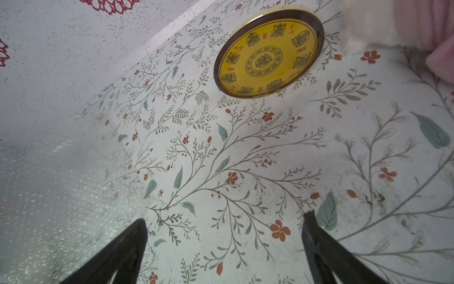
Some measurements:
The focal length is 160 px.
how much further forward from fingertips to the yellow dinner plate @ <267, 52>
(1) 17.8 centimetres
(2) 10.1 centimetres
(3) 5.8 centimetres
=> (1)
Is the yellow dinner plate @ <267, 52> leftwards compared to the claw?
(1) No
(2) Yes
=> (1)
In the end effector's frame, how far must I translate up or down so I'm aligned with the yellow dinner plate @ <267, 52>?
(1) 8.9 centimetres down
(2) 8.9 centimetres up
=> (2)
